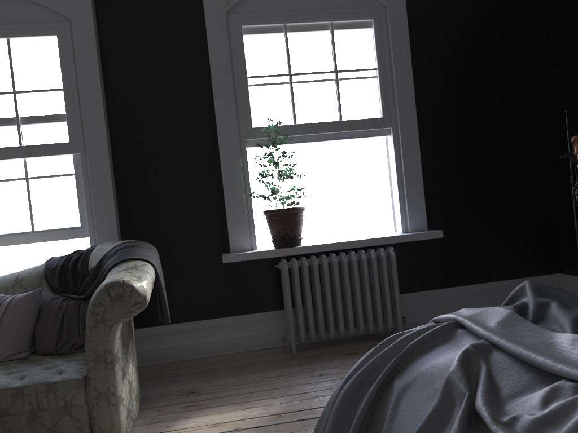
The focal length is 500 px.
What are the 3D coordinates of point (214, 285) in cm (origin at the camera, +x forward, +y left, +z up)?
(453, 68, -54)

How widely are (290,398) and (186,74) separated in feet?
9.54

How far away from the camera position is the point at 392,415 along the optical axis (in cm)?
176

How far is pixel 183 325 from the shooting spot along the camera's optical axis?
4.49m

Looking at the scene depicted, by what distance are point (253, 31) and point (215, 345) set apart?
2.84m

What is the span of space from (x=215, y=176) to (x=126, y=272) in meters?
1.76

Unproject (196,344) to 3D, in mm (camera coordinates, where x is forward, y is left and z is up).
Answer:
(4483, 832, -1056)

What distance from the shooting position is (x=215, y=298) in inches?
178

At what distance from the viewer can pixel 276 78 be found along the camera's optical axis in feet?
14.8

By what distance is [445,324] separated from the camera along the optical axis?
6.66 ft

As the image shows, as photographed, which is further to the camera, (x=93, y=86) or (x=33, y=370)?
(x=93, y=86)

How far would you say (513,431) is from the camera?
1269 mm

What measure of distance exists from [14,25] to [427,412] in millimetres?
4363

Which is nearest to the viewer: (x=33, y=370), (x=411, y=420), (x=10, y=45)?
(x=411, y=420)

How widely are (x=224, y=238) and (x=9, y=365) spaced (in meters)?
1.99

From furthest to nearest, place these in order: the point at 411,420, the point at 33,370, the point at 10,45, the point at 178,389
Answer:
the point at 10,45 → the point at 178,389 → the point at 33,370 → the point at 411,420

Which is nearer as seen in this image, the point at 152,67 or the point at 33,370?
the point at 33,370

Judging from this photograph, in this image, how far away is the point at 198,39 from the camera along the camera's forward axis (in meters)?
4.48

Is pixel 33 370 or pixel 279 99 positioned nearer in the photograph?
pixel 33 370

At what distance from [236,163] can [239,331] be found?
1.51m

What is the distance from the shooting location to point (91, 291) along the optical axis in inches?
129

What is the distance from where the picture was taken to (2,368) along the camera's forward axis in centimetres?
309

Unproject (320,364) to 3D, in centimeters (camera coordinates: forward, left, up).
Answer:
(394, -25, -109)
